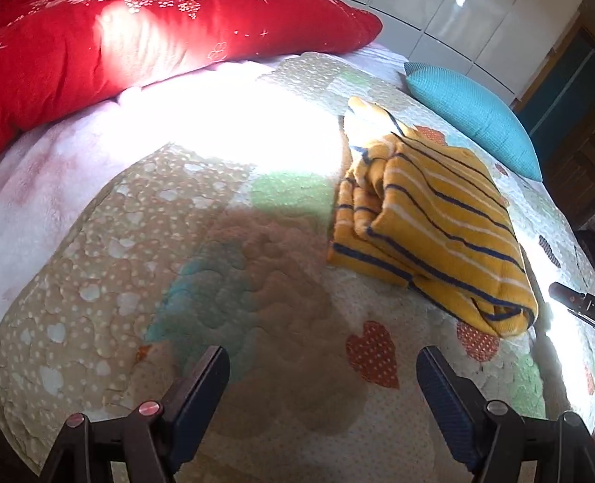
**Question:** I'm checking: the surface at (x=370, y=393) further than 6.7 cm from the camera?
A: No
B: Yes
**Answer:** B

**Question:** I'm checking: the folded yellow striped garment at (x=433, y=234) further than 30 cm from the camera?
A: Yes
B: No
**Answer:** B

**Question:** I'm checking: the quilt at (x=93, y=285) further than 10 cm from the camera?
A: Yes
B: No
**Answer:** A

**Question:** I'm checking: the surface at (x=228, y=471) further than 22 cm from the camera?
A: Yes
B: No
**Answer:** B

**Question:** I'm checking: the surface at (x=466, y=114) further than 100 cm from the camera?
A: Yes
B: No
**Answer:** B

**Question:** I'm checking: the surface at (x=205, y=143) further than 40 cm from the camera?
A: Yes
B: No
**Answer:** B

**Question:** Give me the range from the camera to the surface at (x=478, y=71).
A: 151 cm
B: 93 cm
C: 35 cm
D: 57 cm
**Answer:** A

